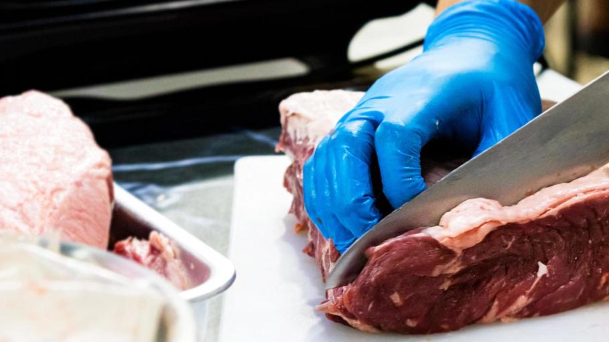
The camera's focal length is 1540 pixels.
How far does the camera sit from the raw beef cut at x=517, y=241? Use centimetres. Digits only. 86.0
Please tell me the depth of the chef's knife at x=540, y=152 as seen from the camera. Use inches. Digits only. 34.4
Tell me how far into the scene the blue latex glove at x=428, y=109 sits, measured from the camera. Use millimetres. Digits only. 883
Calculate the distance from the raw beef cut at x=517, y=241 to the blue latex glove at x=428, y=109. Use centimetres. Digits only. 9.3
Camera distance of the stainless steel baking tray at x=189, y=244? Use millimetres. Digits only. 829
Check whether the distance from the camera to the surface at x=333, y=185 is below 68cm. No.
